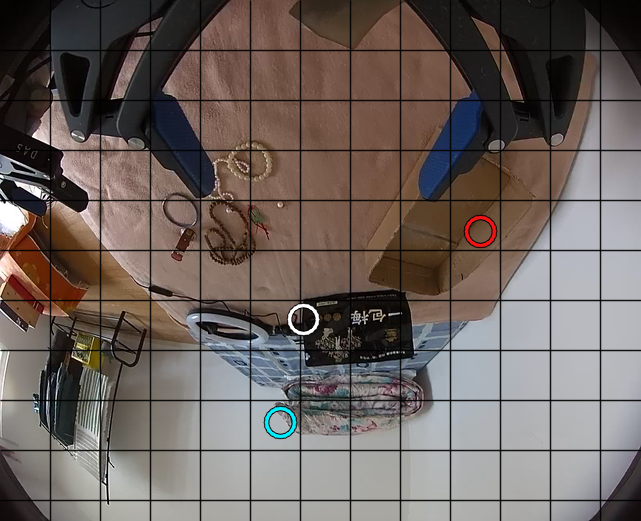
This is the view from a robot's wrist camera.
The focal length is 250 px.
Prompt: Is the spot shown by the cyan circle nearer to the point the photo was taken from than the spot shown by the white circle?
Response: no

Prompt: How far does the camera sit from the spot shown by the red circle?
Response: The distance between the camera and the spot shown by the red circle comes out to 0.343 m.

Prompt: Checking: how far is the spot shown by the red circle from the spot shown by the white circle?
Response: The segment joining the spot shown by the red circle and the spot shown by the white circle has a length of 0.398 m.

